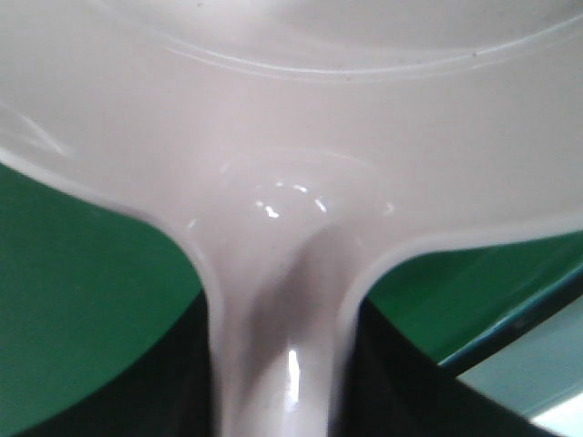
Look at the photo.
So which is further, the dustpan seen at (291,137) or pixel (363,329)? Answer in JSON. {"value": "dustpan seen at (291,137)"}
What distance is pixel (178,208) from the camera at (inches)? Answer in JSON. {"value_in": 4.5}
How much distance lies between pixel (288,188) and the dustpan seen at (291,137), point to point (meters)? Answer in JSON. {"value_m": 0.015}
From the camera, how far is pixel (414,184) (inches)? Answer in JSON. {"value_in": 4.5}
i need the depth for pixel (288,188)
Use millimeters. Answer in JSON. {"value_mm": 117}
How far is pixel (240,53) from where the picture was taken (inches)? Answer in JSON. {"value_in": 4.8}
